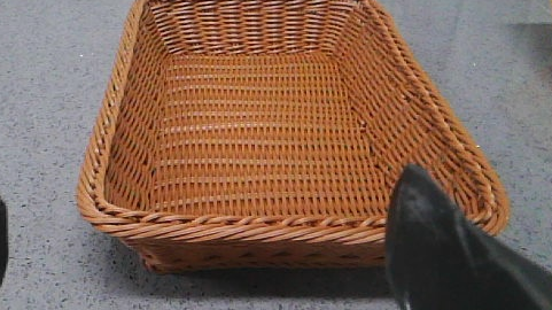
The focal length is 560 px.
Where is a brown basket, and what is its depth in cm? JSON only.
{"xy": [265, 115], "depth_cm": 48.5}
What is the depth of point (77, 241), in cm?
37.3
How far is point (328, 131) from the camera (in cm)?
46.4
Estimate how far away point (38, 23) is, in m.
0.668
